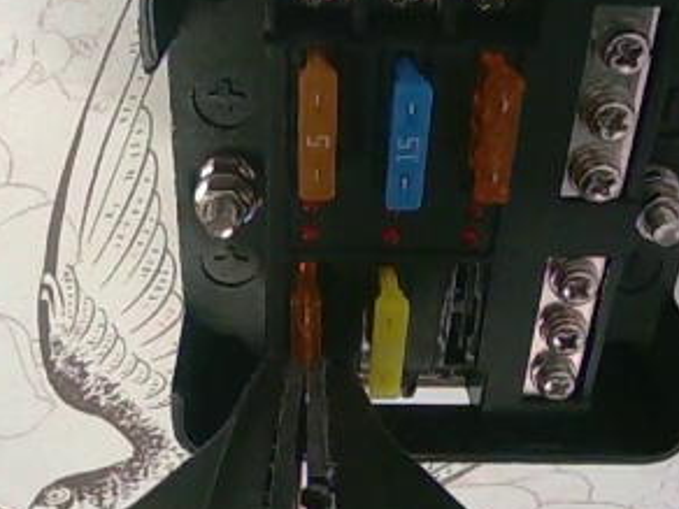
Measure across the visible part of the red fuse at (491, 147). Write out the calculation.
Physical span ≈ 2.1 cm
Edges: (484, 203), (504, 56)
Span in the image = √((504 − 484)² + (203 − 56)²) = 148 px
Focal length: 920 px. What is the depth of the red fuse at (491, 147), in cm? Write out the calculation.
Depth = focal length × physical span ÷ span in the image = 920 × 2.1 ÷ 148 = 13.1 cm
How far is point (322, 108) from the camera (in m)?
0.12
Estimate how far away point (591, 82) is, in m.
0.13
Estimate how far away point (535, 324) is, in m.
0.15
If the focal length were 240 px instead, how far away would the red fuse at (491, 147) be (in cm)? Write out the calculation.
Depth = focal length × physical span ÷ span in the image = 240 × 2.1 ÷ 148 = 3.4 cm
